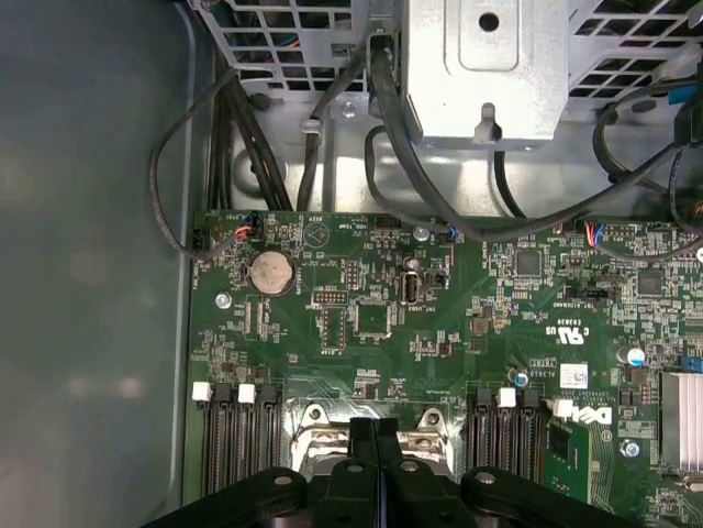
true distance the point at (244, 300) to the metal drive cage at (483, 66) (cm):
14.3
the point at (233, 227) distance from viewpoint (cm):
21.2
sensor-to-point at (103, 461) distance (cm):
14.7
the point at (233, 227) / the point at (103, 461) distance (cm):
11.1
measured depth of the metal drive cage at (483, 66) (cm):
13.0
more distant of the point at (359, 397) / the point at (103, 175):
point at (359, 397)
